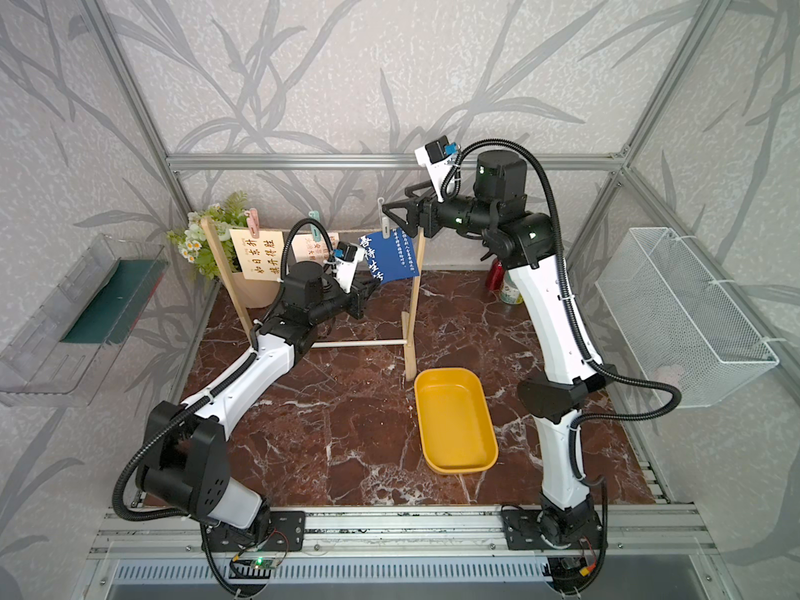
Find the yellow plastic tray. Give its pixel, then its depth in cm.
(454, 395), 94.5 cm
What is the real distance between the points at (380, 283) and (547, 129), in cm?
58.9
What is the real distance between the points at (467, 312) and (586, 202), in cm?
47.3
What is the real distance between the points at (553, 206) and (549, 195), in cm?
1.7
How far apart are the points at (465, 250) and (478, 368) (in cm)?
42.1
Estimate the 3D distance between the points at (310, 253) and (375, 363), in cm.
40.1
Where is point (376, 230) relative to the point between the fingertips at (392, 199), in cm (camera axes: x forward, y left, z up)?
2.5, 3.0, -5.2
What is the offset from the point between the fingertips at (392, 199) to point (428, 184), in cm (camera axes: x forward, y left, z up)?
-1.3, -6.4, 2.3
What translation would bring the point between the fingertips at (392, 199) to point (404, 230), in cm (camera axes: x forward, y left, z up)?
-4.5, -1.8, -6.4
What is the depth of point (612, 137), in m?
0.931
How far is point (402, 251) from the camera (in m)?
0.745
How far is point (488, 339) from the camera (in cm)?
105.8
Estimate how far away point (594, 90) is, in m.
0.852
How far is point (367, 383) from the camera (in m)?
0.966
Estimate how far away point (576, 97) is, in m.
0.866
